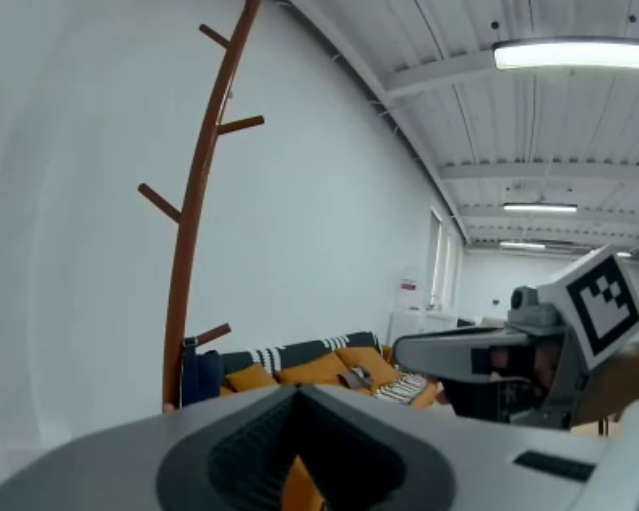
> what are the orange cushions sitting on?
they're on the couch by the wall.
> Estimate the camera's range to the spot at (438, 205). (in mm)
approx. 3445 mm
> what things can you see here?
there's a wooden coat rack, a dark blue item hanging on it, a couch with cushions, ceiling lights and another gripper with a black and white marker.
> Which is closer: the stand at (192, 211), the spot at (417, 395)?
the stand at (192, 211)
> Not the pixel distance, the real one: how far is the stand at (192, 211) from the spot at (364, 64)? (in mm)
approx. 1789 mm
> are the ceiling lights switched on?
yes, the ceiling lights are on.
